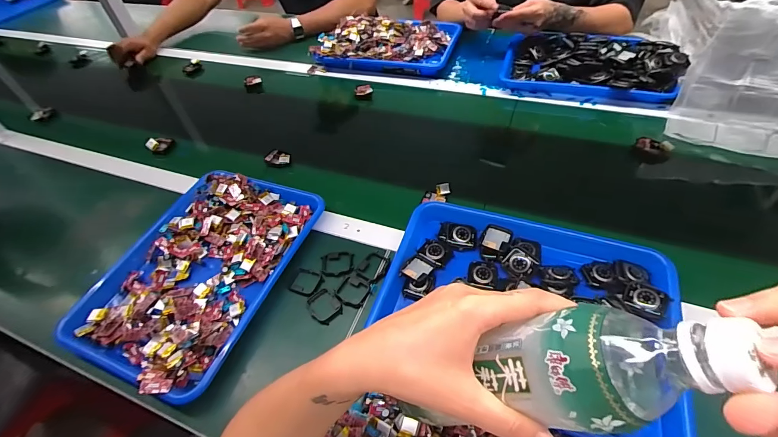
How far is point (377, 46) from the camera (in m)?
0.924
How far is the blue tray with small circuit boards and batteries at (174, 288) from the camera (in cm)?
56.6
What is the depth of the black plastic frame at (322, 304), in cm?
49.9
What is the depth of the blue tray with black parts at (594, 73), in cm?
77.0
